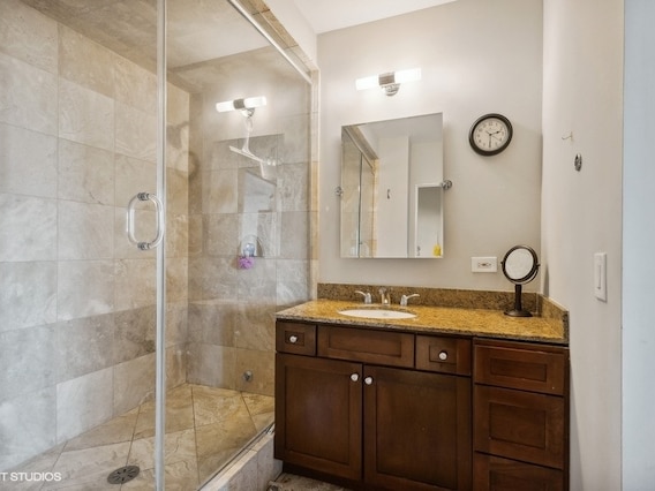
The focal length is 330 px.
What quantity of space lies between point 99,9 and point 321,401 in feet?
7.49

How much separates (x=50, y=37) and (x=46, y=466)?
202cm

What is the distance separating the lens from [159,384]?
5.40 ft

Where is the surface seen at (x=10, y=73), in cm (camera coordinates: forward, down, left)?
(150, -77, 141)

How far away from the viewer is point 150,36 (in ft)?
5.74

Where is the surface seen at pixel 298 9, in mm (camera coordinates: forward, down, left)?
(2117, -1498, 186)

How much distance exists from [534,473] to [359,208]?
62.5 inches

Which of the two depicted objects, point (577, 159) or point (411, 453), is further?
point (411, 453)

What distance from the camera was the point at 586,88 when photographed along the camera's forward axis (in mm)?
1051

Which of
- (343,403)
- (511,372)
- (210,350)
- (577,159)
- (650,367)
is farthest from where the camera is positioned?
(210,350)

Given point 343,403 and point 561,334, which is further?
point 343,403

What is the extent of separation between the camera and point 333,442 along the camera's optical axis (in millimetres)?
1632

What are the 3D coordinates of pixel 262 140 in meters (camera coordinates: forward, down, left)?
(2.25, -0.71, 0.44)

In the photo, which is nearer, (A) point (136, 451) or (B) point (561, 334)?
(B) point (561, 334)

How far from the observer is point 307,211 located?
7.73 ft

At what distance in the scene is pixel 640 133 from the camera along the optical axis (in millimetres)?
746

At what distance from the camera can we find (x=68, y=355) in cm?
175

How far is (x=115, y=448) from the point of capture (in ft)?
5.46

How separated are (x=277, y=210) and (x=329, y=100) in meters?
0.85

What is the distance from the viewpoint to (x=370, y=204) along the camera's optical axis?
2.18m

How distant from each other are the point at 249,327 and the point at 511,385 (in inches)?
61.5

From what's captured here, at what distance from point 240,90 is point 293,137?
44 cm

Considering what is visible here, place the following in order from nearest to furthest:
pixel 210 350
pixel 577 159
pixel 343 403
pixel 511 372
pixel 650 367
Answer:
1. pixel 650 367
2. pixel 577 159
3. pixel 511 372
4. pixel 343 403
5. pixel 210 350
